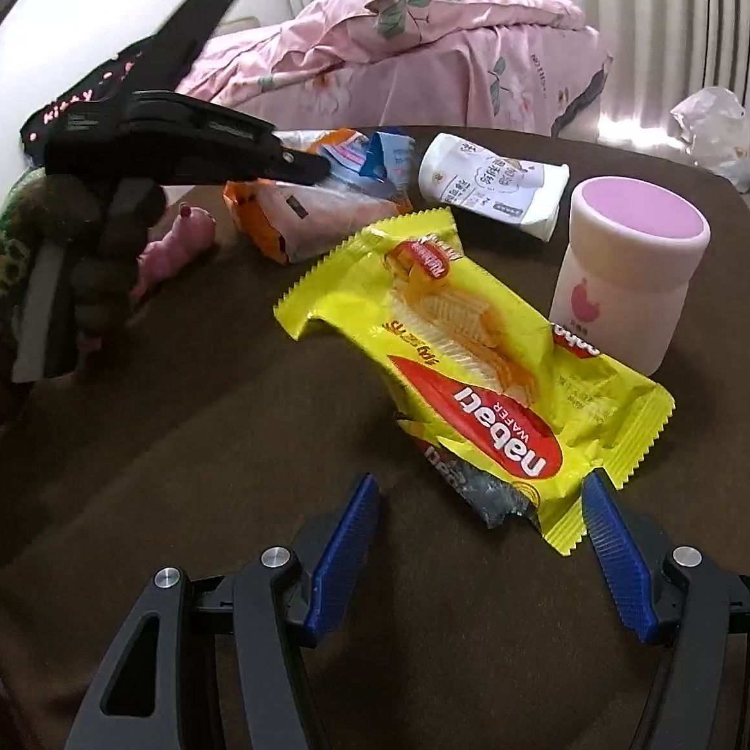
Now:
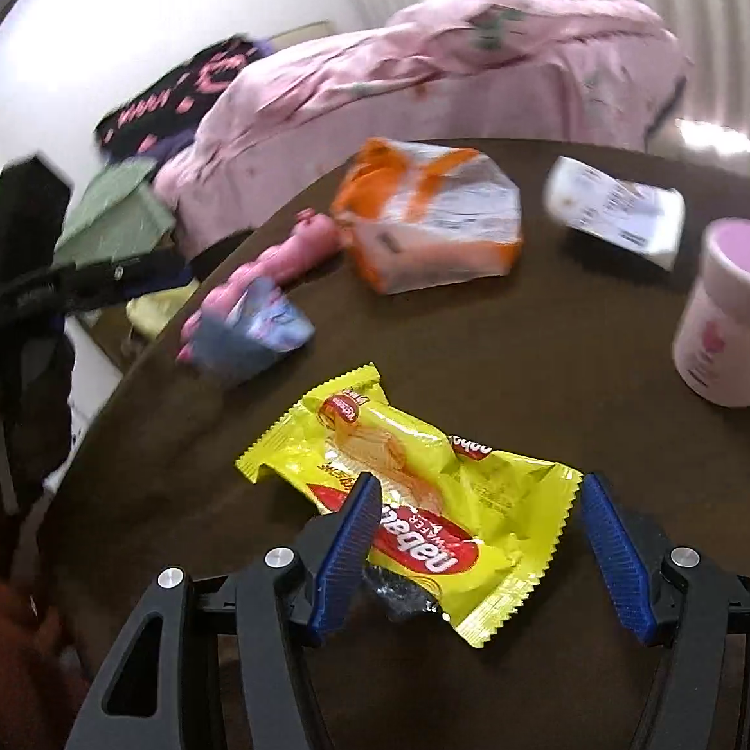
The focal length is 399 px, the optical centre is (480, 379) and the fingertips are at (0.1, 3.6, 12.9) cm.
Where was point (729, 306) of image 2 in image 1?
[600, 266]
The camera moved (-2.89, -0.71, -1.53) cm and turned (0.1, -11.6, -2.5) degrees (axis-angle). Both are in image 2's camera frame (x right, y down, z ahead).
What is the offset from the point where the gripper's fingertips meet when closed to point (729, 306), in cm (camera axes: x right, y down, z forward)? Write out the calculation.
In image 1: (600, 266)
Lens distortion: too large to triangulate
Depth by eye ≈ 12.4 cm
Right of the camera ≈ 9.2 cm
Down from the camera ≈ -2.7 cm
Offset = (right, down, depth) − fingertips = (9.2, -2.7, 12.4) − (0.1, 3.6, 12.9) = (9.1, -6.3, -0.5) cm
Would closing now pinch that exact spot? no
